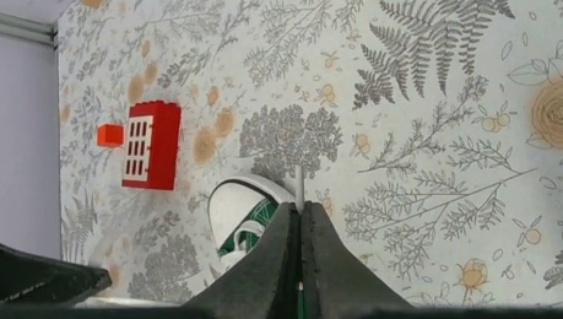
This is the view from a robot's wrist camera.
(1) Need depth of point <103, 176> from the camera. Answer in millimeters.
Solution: 740 mm
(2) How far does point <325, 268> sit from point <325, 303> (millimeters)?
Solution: 17 mm
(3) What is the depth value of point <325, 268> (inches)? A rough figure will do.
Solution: 4 in
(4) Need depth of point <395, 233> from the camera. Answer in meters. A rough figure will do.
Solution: 0.39 m
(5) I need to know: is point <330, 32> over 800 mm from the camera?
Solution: Nope
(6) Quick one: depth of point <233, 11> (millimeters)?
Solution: 562 mm
